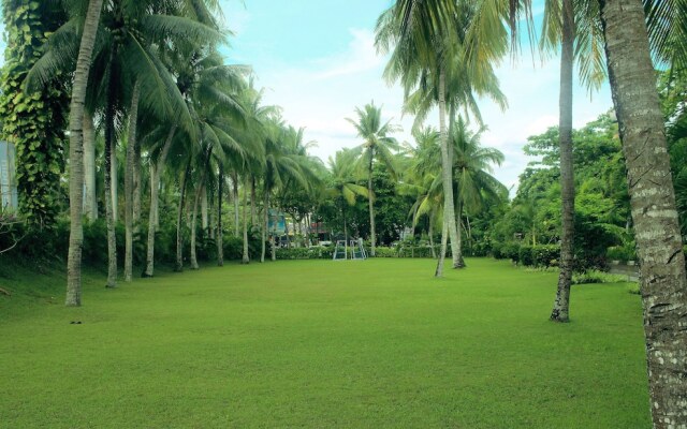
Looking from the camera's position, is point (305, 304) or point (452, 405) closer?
point (452, 405)

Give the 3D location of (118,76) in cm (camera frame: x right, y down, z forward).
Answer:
(-579, -355, 1421)

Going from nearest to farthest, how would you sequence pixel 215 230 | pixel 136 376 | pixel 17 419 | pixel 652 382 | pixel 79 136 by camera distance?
pixel 652 382 → pixel 17 419 → pixel 136 376 → pixel 79 136 → pixel 215 230

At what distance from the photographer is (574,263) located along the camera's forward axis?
14172 millimetres

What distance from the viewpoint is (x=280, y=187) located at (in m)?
32.9

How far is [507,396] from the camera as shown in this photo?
4.14 m

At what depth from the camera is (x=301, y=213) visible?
1652 inches

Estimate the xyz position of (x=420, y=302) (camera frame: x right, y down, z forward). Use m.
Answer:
(1.40, 1.62, 10.09)

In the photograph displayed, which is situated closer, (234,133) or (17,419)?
(17,419)

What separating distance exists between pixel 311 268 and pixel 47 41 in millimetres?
14149

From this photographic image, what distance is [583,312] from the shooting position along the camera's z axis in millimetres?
8359

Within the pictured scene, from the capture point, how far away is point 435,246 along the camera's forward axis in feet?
120

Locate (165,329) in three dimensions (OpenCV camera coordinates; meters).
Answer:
(-2.32, 1.51, 7.22)

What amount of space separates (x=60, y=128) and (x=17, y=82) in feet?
4.26

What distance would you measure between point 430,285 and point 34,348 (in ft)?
31.8

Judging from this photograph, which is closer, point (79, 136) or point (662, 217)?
point (662, 217)

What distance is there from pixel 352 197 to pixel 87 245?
22.8 metres

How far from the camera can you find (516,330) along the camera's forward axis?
6.88 metres

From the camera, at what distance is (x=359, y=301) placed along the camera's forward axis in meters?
10.4

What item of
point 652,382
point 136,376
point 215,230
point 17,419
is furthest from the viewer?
point 215,230

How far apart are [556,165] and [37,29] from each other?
24.9 meters

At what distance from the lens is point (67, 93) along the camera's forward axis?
13227 mm

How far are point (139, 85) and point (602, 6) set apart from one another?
13.0 meters
